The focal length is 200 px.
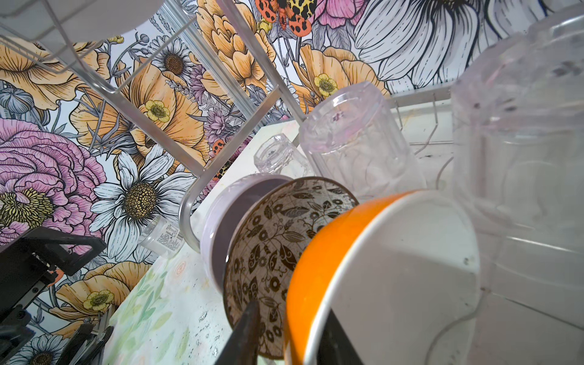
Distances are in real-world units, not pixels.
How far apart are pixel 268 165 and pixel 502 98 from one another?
180 millimetres

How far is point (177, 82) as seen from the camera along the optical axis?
0.631 meters

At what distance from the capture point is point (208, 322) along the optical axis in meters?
0.315

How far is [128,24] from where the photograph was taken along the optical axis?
0.461ft

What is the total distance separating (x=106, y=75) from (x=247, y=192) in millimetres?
651

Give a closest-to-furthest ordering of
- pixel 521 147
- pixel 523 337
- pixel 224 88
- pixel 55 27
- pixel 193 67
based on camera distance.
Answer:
pixel 521 147 < pixel 55 27 < pixel 523 337 < pixel 193 67 < pixel 224 88

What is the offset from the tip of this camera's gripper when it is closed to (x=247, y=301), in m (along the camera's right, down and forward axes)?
(-0.027, 0.022, 0.054)

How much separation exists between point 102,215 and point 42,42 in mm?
611

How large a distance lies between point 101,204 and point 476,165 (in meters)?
0.766

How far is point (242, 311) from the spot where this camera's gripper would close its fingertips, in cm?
5.2

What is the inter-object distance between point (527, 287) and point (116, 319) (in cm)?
77.0

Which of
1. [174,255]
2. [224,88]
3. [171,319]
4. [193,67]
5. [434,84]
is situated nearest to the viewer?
[434,84]

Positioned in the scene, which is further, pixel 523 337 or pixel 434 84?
pixel 434 84

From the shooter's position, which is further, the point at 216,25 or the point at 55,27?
the point at 216,25

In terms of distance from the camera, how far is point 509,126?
77 mm

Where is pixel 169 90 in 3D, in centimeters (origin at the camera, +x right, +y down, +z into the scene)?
(-35.5, -29.3, 62.4)

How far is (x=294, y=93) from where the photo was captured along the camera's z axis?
57.9 centimetres

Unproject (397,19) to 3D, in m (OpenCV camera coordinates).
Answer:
(0.168, -0.245, 0.308)

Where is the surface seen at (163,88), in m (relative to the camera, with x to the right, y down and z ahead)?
(-0.367, -0.296, 0.614)

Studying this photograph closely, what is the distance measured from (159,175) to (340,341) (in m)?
0.713

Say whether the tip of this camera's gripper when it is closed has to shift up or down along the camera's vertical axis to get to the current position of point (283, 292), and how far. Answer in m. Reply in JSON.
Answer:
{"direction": "down", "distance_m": 0.030}

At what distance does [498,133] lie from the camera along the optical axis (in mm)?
80

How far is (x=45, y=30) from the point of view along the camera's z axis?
0.108 metres

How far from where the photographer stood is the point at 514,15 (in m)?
0.242

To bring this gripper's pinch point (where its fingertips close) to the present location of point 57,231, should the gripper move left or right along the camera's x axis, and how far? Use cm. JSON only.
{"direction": "left", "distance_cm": 27.3}

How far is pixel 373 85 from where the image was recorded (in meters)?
0.141
